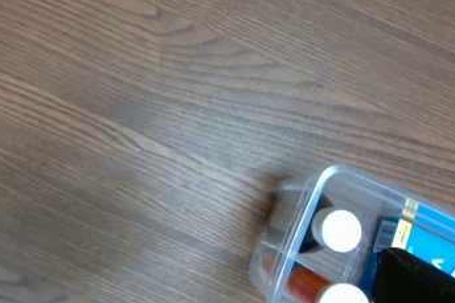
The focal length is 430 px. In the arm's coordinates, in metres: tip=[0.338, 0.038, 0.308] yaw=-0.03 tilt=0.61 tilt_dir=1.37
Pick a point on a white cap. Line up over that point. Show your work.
White cap: at (337, 228)
Spot straight below the gripper: (125, 195)
Offset right in the picture ~ 0.149 m
Offset up in the picture ~ -0.017 m
Picture right, in the arm's axes = (cos(yaw), sin(yaw)) = (cos(-0.03), sin(-0.03)) = (1.000, -0.030)
Picture up, in the arm's axes = (-sin(yaw), cos(yaw)) = (0.030, 1.000)
Move = offset right * picture right + offset up * picture up = 0.149 * (1.000, -0.030) + (-0.017) * (0.030, 1.000) = (0.148, -0.021) m
Target = tip + move = (0.338, 0.038) + (0.148, -0.021) = (0.486, 0.017) m
Distance to move = sqrt(0.148**2 + (-0.021)**2) = 0.149 m
Lined up before moving (within 0.02 m)? 0.149 >= 0.02, so no
